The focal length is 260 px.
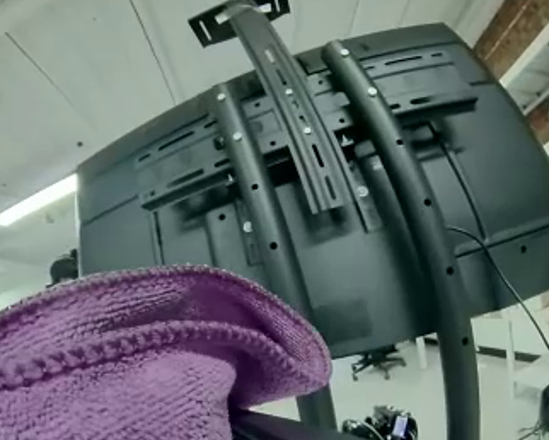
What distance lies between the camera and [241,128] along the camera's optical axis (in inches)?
16.47

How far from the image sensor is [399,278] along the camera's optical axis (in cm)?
39.6

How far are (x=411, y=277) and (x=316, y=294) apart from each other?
0.151 meters

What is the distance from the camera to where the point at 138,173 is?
48.4cm

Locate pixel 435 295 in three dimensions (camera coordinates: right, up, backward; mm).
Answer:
(218, -89, -326)

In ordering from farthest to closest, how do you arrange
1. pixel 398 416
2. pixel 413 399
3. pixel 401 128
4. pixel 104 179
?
pixel 413 399 → pixel 398 416 → pixel 104 179 → pixel 401 128

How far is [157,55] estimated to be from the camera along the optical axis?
1613mm

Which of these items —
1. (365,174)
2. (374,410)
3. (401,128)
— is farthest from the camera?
(374,410)

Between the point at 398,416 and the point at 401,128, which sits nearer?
the point at 401,128

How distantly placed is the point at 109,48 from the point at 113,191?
4.830ft

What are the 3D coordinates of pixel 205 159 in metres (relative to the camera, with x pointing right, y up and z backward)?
(-0.120, 0.113, -0.464)

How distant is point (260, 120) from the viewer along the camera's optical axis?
1.552 ft

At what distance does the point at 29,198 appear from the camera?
5.379 ft

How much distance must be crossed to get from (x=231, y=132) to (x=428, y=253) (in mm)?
335

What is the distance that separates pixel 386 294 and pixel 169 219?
1.435ft

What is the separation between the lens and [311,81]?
48.3 centimetres

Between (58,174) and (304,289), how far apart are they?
2.849 m

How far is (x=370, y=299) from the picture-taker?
1.288ft

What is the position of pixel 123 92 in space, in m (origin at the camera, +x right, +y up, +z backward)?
(-1.078, 1.041, -1.737)

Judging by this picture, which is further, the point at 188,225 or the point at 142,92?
the point at 142,92

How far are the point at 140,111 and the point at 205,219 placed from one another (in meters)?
1.998

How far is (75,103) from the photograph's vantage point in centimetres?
157.5

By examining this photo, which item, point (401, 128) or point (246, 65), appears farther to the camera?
point (246, 65)
